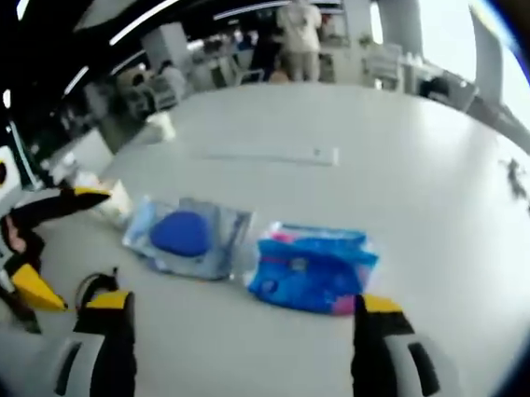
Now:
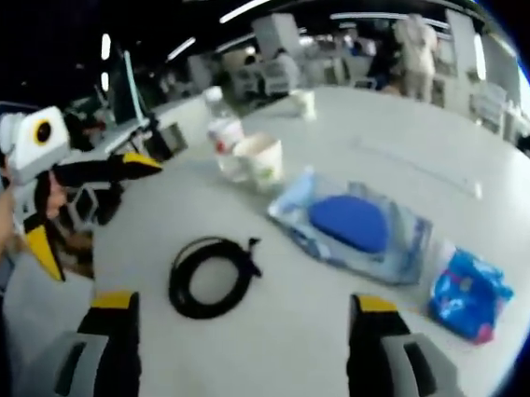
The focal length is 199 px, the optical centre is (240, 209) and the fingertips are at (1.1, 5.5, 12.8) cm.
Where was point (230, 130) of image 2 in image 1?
[88, 182]
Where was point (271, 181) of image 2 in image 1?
[122, 216]
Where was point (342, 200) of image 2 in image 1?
[173, 218]
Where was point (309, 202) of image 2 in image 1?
[150, 226]
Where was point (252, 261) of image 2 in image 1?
[117, 286]
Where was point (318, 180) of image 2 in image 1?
[156, 205]
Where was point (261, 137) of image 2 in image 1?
[109, 182]
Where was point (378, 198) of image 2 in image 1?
[203, 206]
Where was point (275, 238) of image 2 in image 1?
[130, 262]
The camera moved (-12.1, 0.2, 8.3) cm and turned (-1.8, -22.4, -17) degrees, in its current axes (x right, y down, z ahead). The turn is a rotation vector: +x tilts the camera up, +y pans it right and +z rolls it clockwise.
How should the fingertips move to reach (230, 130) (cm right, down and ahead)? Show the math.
Same point in image 1: (88, 182)
Lens distortion: too large to triangulate
Depth by eye ~ 30.8 cm
Right of the camera ~ -1.8 cm
Down from the camera ~ -12.9 cm
Offset = (right, down, depth) - fingertips = (-1.8, -12.9, 30.8) - (1.1, 5.5, 12.8) = (-2.9, -18.4, 18.0) cm
Between the fingers? no
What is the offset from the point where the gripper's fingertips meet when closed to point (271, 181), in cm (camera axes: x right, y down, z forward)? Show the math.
Same point in image 1: (122, 216)
Lens distortion: too large to triangulate
Depth by eye ~ 29.9 cm
Right of the camera = (x - centre x) * depth / focal length = (271 - 240) * 29.9 / 199 = 4.7 cm
Down from the camera = (y - centre y) * depth / focal length = (181 - 209) * 29.9 / 199 = -4.2 cm
Offset = (right, down, depth) - fingertips = (4.7, -4.2, 29.9) - (1.1, 5.5, 12.8) = (3.6, -9.7, 17.1) cm
Between the fingers? no
